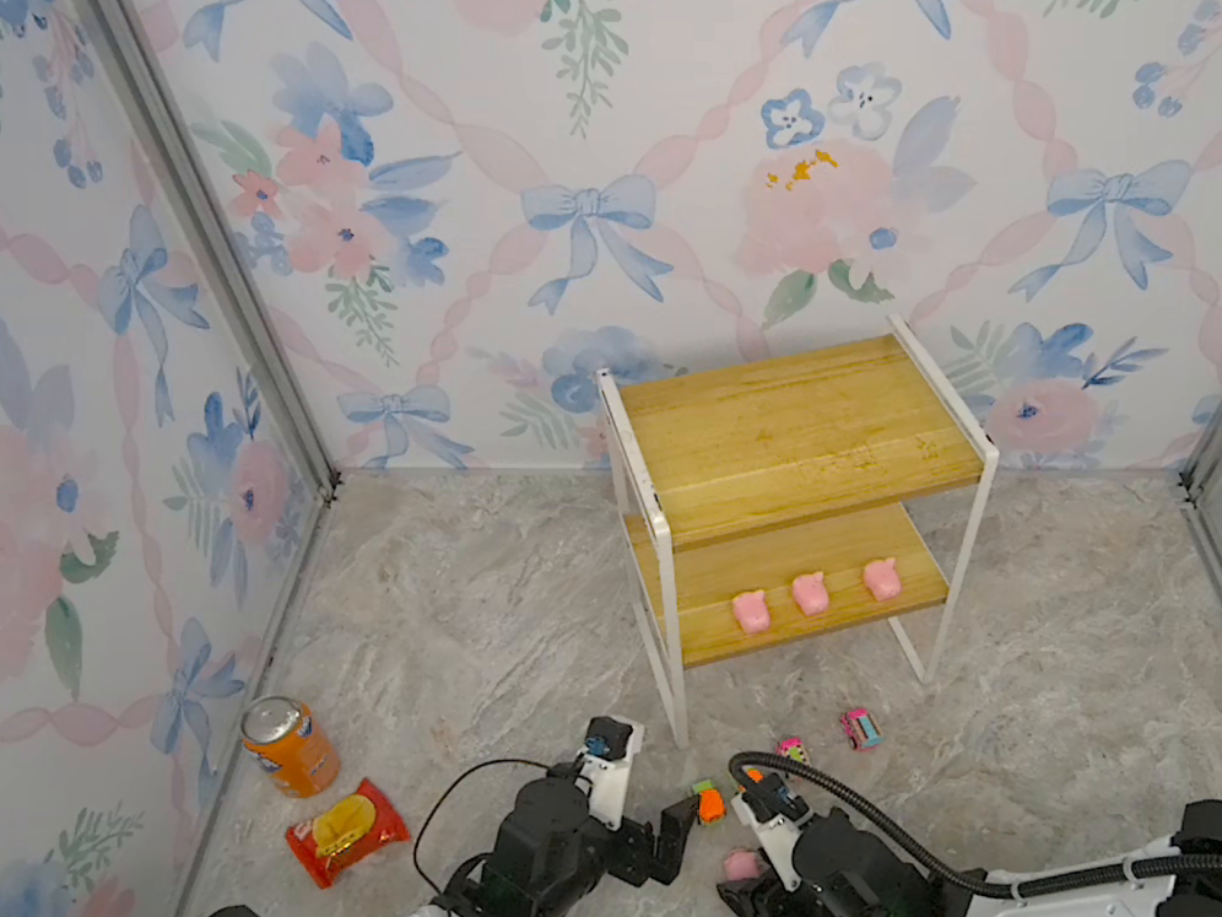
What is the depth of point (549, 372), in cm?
113.9
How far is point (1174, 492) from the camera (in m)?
1.236
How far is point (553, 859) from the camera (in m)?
0.685
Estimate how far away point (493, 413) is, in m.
1.188
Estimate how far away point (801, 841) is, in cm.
71.2
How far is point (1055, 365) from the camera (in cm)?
112.5
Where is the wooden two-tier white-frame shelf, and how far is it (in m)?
(768, 501), 0.749 m
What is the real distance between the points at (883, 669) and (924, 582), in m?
0.161
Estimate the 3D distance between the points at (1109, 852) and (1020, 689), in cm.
19.5
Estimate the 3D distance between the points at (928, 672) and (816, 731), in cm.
14.2
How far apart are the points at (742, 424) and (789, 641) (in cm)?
21.0
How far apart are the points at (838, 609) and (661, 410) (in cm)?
25.9
